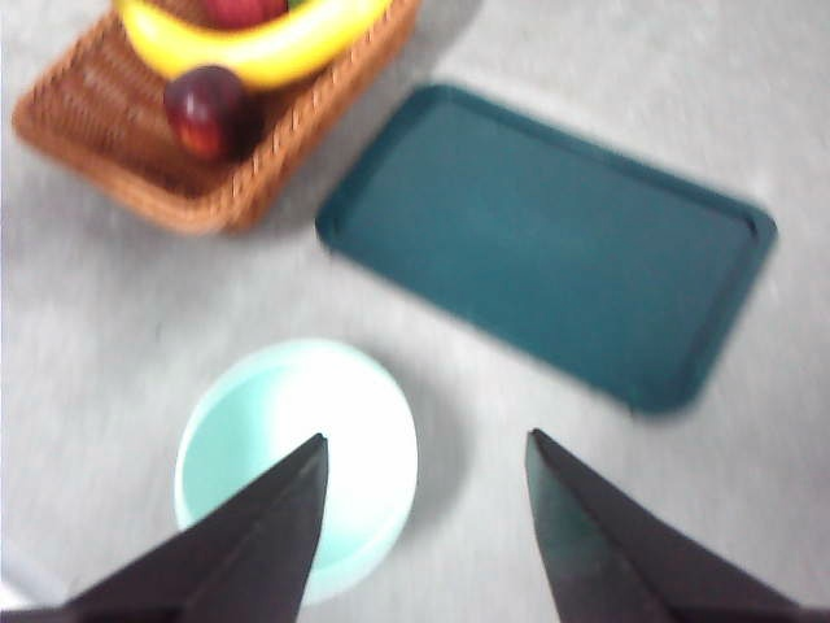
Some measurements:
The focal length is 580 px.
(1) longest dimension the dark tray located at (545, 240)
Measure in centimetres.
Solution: 26.5
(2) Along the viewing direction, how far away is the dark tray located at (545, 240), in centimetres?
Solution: 38.1
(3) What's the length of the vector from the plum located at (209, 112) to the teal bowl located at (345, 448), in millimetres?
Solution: 228
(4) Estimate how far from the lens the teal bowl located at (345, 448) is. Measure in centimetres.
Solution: 34.3
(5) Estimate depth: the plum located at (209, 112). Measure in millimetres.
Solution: 374
